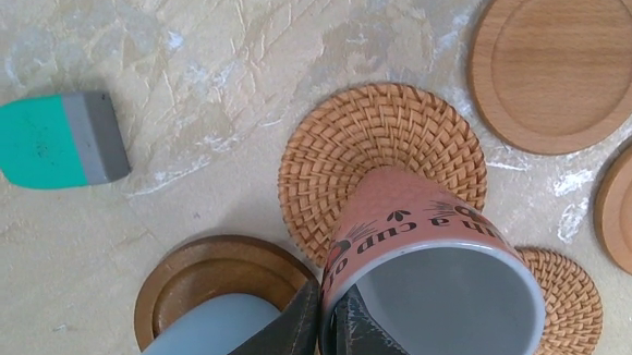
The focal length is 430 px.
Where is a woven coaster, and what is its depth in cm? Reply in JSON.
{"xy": [372, 126], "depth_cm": 20.9}
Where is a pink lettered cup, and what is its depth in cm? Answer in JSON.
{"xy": [439, 279], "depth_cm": 17.0}
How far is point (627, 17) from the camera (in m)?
0.196
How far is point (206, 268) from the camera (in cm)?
22.6
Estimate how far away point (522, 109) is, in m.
0.207
